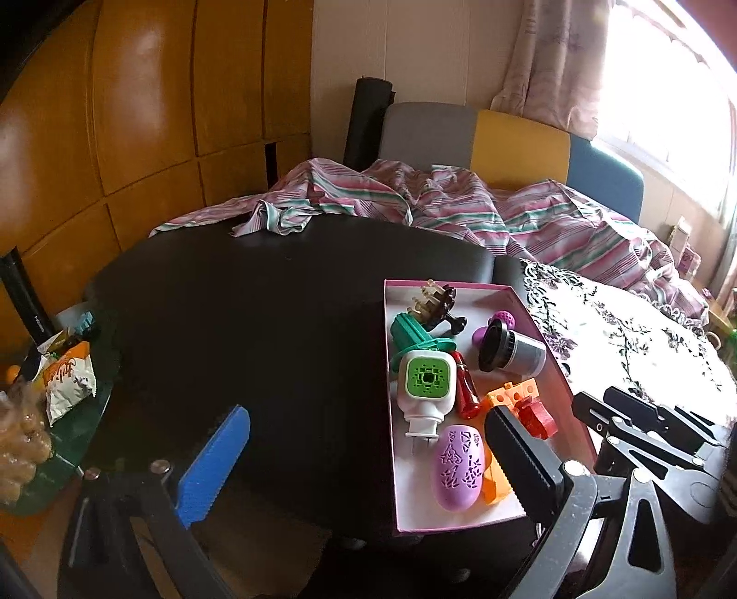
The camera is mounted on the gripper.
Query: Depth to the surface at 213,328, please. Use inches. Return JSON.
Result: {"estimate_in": 13.6}
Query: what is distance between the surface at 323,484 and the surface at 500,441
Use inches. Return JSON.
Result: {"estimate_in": 6.5}
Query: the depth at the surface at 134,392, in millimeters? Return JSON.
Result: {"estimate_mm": 255}
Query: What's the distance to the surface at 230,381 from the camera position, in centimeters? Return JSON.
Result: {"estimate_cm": 28.0}
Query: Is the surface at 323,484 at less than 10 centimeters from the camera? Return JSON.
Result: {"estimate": false}
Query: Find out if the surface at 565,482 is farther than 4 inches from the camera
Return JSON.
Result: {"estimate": false}
